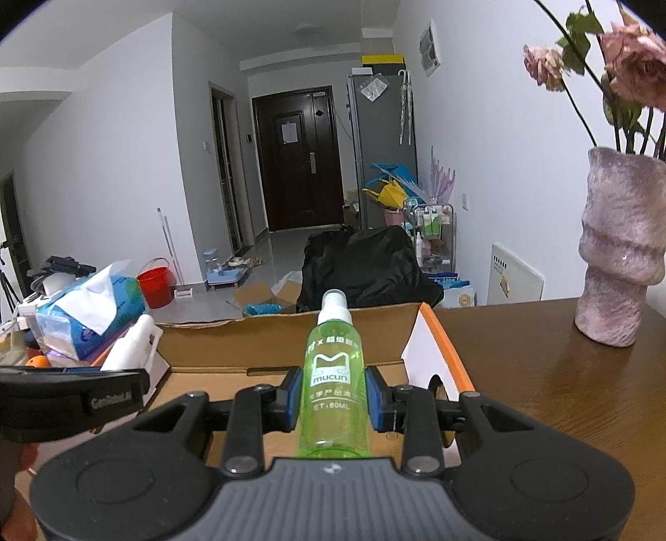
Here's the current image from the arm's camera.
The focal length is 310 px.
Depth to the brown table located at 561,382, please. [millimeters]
251

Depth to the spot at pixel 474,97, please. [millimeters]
1105

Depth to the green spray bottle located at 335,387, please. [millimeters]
124

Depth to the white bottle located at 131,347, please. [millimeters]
190

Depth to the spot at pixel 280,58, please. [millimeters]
3265

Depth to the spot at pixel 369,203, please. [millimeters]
2704

